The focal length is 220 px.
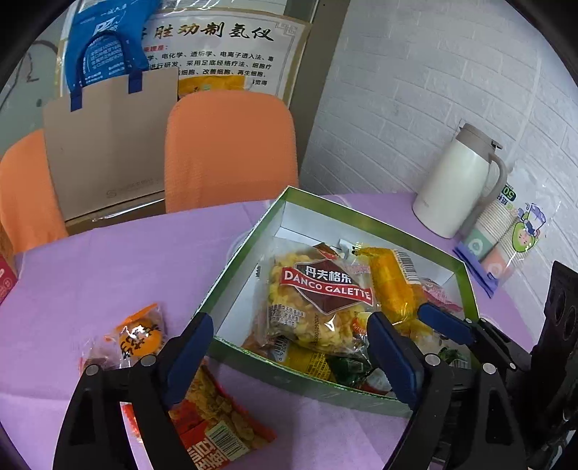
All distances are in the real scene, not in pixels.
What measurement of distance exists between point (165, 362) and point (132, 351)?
93 millimetres

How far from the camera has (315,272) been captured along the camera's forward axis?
17.3 centimetres

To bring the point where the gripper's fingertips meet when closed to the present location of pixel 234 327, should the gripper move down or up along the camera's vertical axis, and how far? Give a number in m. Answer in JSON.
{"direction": "down", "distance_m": 0.034}

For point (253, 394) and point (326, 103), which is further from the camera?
point (326, 103)

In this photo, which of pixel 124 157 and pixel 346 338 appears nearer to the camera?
pixel 346 338

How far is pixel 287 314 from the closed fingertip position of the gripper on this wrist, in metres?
0.014

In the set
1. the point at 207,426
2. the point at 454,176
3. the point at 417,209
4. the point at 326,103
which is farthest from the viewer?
the point at 326,103

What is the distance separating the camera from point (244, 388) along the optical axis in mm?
161

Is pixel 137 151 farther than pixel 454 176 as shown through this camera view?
Yes

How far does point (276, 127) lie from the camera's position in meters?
0.513

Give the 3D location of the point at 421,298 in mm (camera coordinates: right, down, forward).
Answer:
(124, 42, 180)

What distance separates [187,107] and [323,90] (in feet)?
2.027

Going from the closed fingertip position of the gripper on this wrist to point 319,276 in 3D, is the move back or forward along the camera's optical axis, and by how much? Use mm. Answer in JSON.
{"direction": "forward", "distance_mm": 41}

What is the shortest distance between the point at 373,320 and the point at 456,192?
40.2 centimetres

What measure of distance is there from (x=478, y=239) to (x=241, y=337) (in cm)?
45.8

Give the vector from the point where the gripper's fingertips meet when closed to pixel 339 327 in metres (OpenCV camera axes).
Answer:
(0.035, 0.017, 0.018)

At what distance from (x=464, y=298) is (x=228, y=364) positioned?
28.1cm

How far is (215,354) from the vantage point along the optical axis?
0.155m

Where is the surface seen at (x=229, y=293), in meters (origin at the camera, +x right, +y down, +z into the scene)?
(-0.052, 0.033, 0.185)

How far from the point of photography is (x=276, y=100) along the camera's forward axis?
48.3 cm

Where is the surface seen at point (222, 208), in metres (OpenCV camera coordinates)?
(-0.100, -0.067, 0.316)

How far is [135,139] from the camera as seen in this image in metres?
0.415

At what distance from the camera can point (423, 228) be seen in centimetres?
40.8

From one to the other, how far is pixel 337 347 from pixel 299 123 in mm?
941

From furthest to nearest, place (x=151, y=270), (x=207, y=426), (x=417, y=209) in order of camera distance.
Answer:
(x=417, y=209) > (x=151, y=270) > (x=207, y=426)

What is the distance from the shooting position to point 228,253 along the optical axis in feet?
0.854

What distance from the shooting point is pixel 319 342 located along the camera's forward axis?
14.2 centimetres
